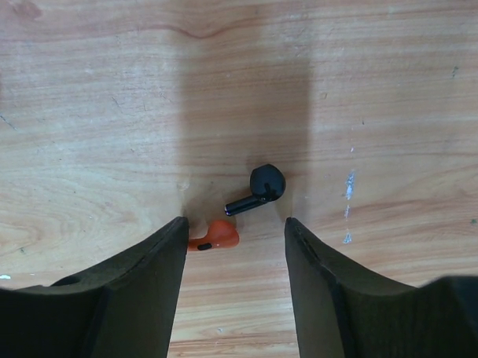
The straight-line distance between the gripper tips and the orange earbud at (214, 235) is 1 cm.
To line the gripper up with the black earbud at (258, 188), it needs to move 1 cm right.
